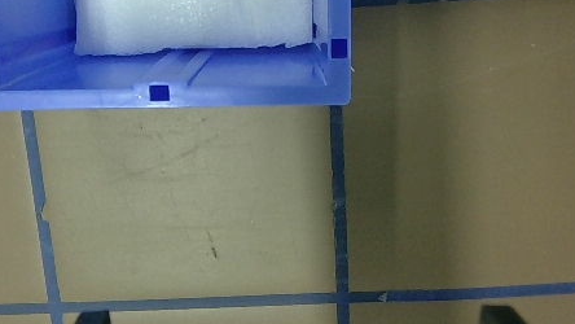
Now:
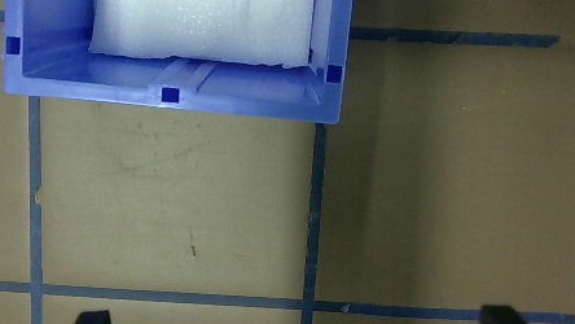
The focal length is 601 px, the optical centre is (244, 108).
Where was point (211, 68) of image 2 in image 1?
[207, 57]
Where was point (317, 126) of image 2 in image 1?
[330, 107]
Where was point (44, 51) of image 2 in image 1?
[21, 59]
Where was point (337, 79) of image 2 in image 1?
[343, 54]
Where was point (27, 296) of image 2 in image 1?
[47, 317]
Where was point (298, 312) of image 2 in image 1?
[333, 306]
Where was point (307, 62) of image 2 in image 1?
[312, 38]
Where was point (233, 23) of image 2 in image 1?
[226, 5]
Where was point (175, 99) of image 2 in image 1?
[165, 96]
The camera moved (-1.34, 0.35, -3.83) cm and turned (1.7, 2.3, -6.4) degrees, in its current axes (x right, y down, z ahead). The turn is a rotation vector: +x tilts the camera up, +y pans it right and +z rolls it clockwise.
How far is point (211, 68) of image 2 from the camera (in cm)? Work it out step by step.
Same point in image 1: (207, 57)
Lens distortion: small
Without the rotation = (207, 57) rotated by (-1.7, -2.3, 6.4) degrees = (188, 70)
Disparity in x = 188 - 211 = -23 px
Pixels from centre = 188 - 244 = -56 px
Depth = (focal length · move right - pixels from centre · move ahead) / disparity = (601 · (-1.34) - (-56) · (-3.83)) / (-23) = (-805.34 - 214.48) / (-23) = -1019.82 / (-23) = 44.3 cm
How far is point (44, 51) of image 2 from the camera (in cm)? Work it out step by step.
Same point in image 1: (21, 59)
Lens distortion: small
Without the rotation = (21, 59) rotated by (-1.7, -2.3, 6.4) degrees = (0, 50)
Disparity in x = 0 - 44 = -44 px
Pixels from centre = 0 - 244 = -244 px
Depth = (focal length · move right - pixels from centre · move ahead) / disparity = (601 · (-1.34) - (-244) · (-3.83)) / (-44) = (-805.34 - 934.52) / (-44) = -1739.86 / (-44) = 39.5 cm
